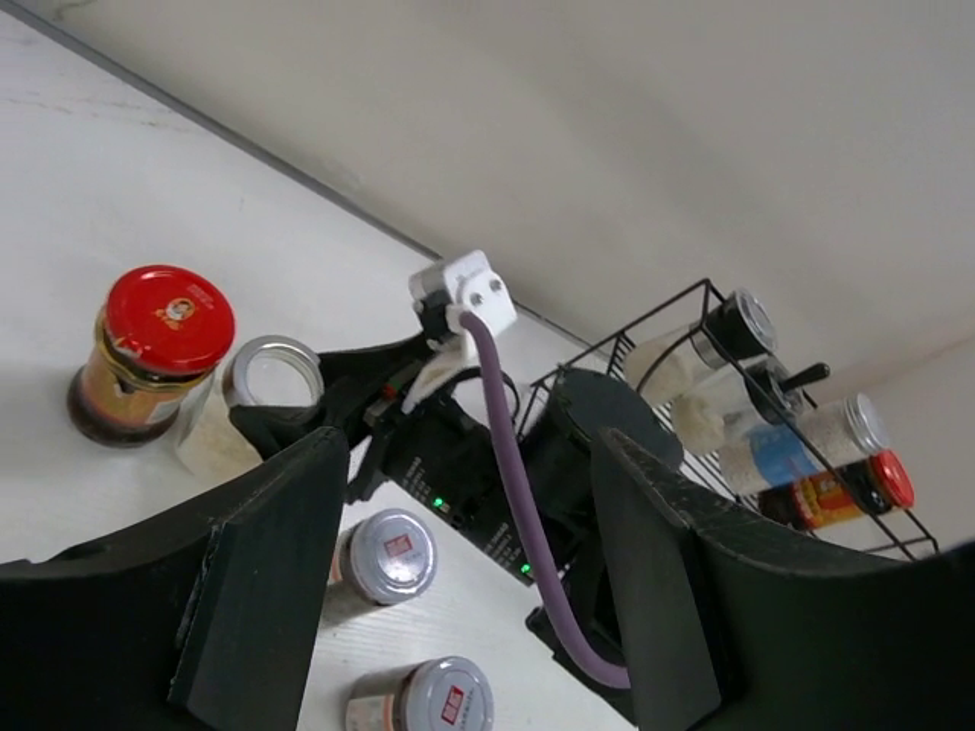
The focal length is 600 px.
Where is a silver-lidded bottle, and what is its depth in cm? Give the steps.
Location: (384, 562)
Edge pixels: (359, 523), (387, 607)
Span in the image = √((387 - 359)² + (607 - 523)²) = 89 px
Actual span ≈ 5.6 cm
Distance from the camera = focal length · actual span / span in the image = 600 · 5.6 / 89 = 37.8 cm
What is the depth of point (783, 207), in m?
0.669
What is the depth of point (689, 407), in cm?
58.5
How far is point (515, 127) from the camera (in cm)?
59.1
